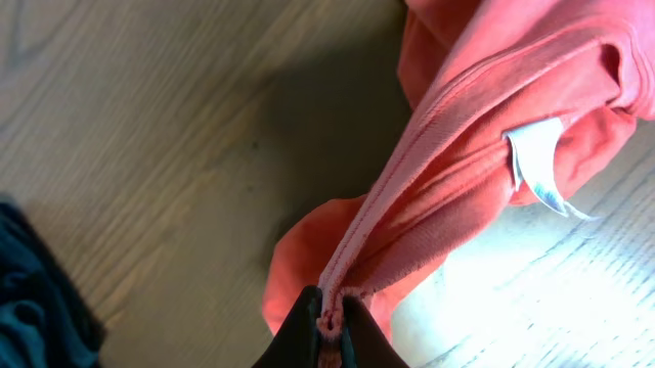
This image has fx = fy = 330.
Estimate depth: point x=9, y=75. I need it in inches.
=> It's about 13.4 inches away.
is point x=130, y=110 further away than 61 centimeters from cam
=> No
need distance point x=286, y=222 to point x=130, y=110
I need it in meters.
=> It's about 0.185 meters.
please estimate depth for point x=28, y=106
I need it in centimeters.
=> Maybe 33.8 centimeters.
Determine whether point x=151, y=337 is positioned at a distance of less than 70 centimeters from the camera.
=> Yes
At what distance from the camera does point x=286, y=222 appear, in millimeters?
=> The depth is 289 millimeters.
